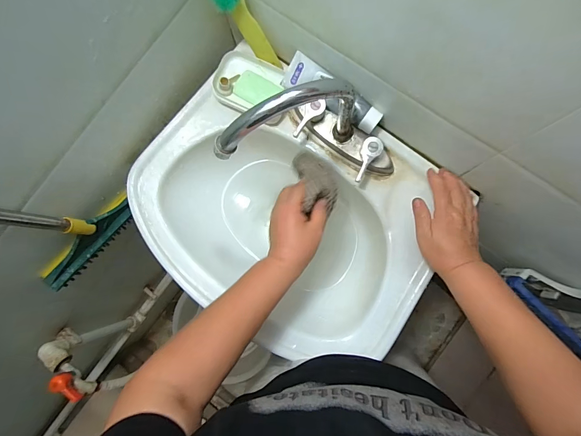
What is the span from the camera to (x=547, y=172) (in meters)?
0.37

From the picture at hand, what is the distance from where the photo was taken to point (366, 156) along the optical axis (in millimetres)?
478

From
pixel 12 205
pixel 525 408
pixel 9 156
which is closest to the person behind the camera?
pixel 525 408

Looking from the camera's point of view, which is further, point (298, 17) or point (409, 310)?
point (409, 310)

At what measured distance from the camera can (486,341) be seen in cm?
37.2

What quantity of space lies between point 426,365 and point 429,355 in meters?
0.03

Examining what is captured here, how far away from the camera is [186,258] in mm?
543

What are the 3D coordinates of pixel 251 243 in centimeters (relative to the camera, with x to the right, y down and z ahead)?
(-7.5, 4.9, 64.2)

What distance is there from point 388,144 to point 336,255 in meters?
0.20

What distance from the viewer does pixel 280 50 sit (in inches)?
19.74

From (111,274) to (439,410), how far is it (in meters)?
0.76

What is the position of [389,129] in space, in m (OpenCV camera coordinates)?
(0.147, -0.132, 0.508)

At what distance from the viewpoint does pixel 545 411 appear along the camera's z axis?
0.31 m

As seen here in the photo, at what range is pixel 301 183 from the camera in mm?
440

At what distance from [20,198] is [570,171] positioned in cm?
63.2

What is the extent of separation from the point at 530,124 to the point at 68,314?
83.0 cm

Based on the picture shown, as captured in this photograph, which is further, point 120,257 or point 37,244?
point 120,257

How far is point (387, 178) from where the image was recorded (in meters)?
0.52

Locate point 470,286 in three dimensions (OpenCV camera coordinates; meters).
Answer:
(0.209, 0.081, 0.397)

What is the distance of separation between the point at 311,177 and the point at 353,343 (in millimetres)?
259

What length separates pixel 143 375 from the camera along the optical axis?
31.4cm

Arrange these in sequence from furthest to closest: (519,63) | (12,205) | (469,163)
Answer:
(469,163)
(12,205)
(519,63)
